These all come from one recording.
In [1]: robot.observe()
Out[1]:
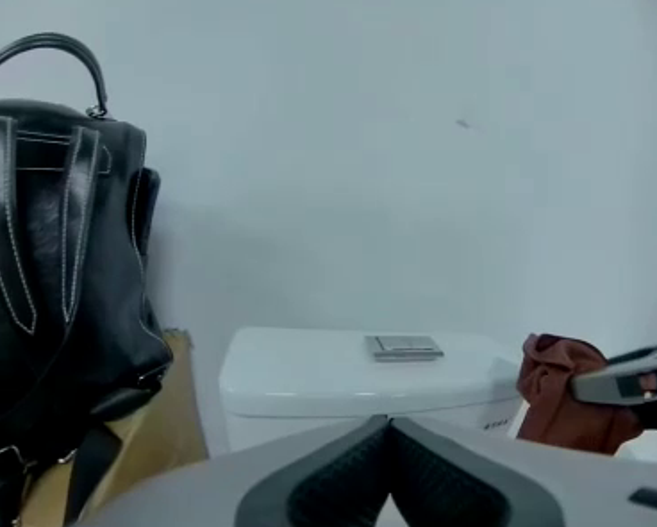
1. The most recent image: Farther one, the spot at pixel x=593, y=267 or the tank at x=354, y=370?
The spot at pixel x=593, y=267
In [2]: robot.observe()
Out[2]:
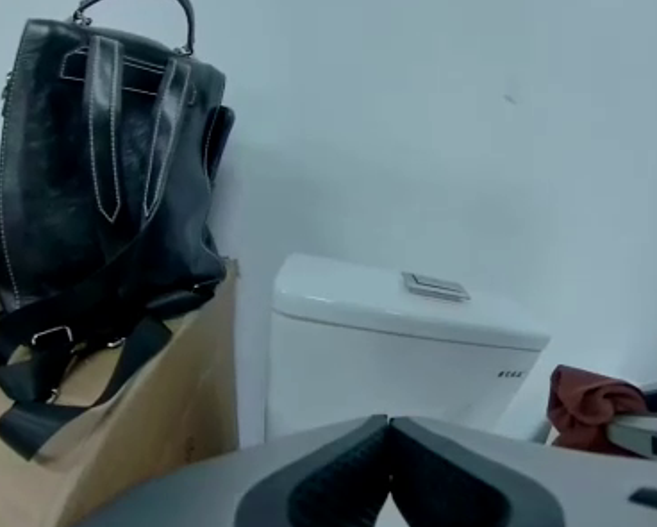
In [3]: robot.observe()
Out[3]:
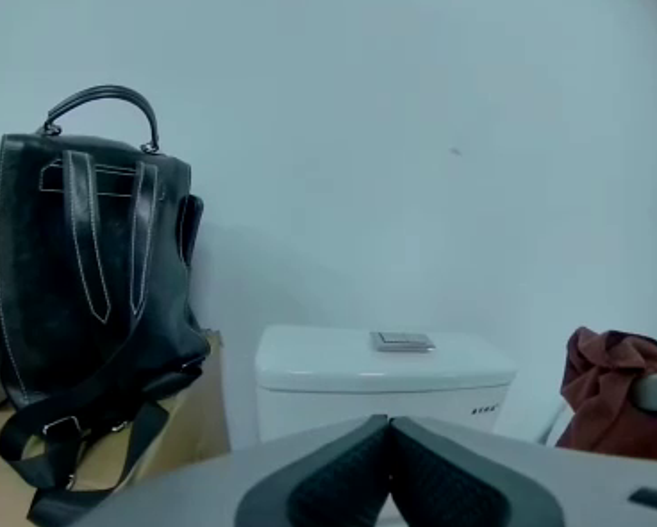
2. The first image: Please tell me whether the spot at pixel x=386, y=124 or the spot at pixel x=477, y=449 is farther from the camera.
The spot at pixel x=386, y=124
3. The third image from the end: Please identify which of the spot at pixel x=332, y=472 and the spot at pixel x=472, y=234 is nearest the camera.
The spot at pixel x=332, y=472
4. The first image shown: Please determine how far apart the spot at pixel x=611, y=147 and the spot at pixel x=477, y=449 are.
32.0 inches
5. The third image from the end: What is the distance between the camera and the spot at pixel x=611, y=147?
16.4 inches
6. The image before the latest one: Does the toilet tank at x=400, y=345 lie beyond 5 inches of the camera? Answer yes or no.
Yes
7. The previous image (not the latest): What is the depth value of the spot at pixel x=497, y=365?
10.9 inches
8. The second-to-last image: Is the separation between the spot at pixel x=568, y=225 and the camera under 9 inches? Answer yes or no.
No
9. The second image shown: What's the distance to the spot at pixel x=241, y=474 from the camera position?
2.5 inches
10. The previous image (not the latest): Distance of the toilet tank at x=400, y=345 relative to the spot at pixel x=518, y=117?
17.8 inches
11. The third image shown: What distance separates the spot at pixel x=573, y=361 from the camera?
5.9 inches
